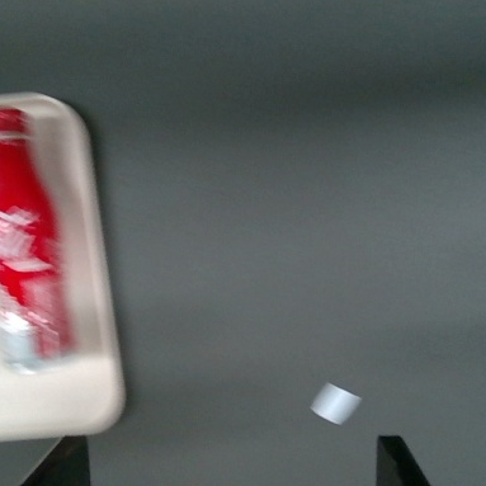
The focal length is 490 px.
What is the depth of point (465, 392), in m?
0.405
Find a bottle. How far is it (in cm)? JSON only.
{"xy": [19, 220], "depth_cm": 35.0}
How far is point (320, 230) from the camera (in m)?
0.387
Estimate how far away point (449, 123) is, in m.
0.376
